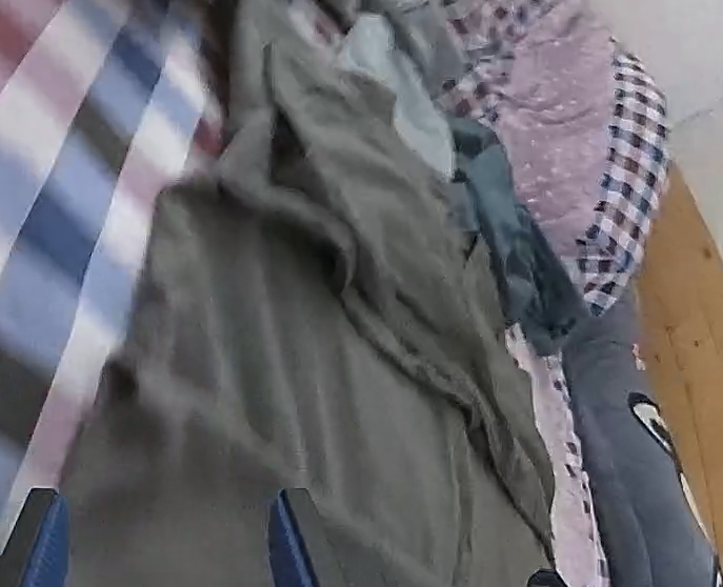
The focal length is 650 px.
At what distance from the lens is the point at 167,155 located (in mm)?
223

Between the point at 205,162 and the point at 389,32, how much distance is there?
0.461 meters

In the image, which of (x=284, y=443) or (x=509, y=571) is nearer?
(x=284, y=443)

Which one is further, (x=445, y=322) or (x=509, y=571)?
(x=509, y=571)

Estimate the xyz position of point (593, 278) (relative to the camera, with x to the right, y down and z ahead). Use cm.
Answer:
(38.3, -2.9, 101.3)

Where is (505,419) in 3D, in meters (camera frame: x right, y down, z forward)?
(0.097, 0.079, 0.414)

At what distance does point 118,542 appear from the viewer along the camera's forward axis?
143 millimetres

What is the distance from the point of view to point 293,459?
0.728ft

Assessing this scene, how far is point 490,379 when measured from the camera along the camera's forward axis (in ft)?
1.299

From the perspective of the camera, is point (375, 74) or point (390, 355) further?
point (375, 74)

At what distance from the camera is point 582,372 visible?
42.76 inches

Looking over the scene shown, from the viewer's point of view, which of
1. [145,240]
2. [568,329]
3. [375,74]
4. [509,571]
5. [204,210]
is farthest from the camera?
[568,329]

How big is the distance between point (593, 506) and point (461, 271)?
2.102ft

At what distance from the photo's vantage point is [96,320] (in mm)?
167

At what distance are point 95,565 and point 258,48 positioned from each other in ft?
0.825

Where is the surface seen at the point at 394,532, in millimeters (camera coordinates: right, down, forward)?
(18, 101, 268)

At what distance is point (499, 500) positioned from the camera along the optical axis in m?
0.428

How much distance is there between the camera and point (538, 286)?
79.7cm

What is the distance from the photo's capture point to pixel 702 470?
113.8cm

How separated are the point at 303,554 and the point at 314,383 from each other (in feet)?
0.508

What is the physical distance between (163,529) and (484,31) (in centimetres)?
90.0

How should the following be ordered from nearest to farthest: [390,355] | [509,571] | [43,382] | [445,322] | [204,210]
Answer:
[43,382] < [204,210] < [390,355] < [445,322] < [509,571]

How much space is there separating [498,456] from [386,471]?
0.549ft
